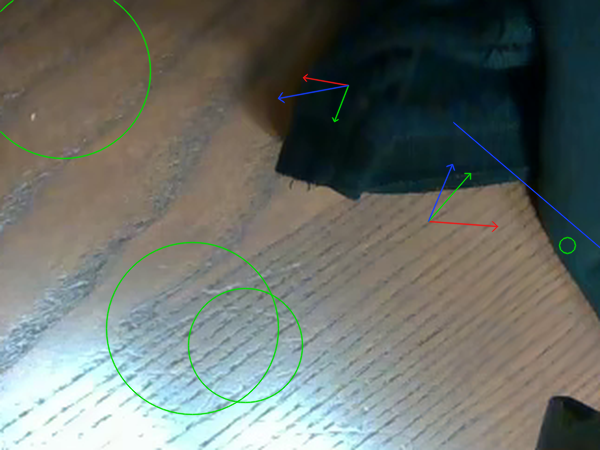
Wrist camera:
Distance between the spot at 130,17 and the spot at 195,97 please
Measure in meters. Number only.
0.025
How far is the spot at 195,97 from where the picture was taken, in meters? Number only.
0.155
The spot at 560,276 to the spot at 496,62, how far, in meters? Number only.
0.079
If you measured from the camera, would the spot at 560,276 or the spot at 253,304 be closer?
spot at 253,304
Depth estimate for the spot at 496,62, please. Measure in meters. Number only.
0.154
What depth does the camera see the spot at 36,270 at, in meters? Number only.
0.152
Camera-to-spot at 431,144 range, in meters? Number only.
0.164
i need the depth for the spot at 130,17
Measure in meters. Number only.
0.147
